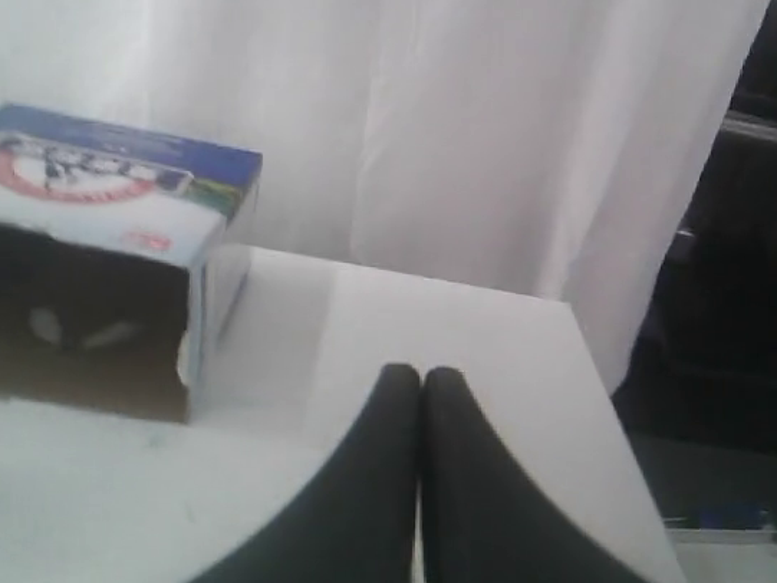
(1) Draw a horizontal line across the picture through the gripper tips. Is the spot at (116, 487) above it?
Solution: No.
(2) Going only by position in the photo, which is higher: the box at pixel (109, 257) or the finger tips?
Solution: The box at pixel (109, 257) is higher in the photo.
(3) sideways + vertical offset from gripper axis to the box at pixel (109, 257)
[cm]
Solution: It's 20.1cm to the left and 10.8cm down in the gripper's frame.
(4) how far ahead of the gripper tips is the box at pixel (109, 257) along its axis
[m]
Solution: Approx. 0.334m.
